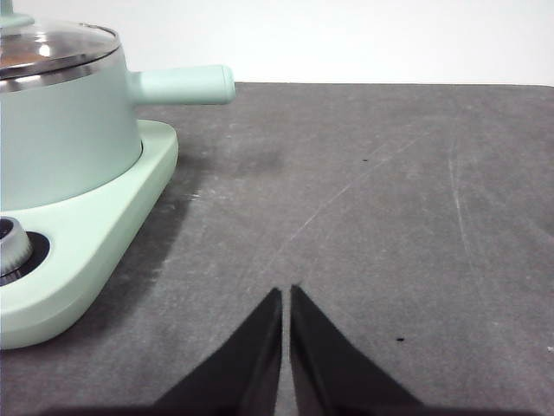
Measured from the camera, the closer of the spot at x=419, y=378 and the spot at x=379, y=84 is the spot at x=419, y=378.
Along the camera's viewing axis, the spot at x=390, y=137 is five hundred one millimetres out.
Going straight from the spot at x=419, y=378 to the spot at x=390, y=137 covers three hundred thirty-nine millimetres.
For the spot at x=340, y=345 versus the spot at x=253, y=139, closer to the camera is the spot at x=340, y=345.
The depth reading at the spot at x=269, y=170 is four hundred thirty-one millimetres.
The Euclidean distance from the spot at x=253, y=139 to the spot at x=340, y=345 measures four hundred thirty millimetres.
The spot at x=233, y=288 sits two hundred eighty-four millimetres from the camera.
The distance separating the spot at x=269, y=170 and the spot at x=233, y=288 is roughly one hundred seventy-nine millimetres.
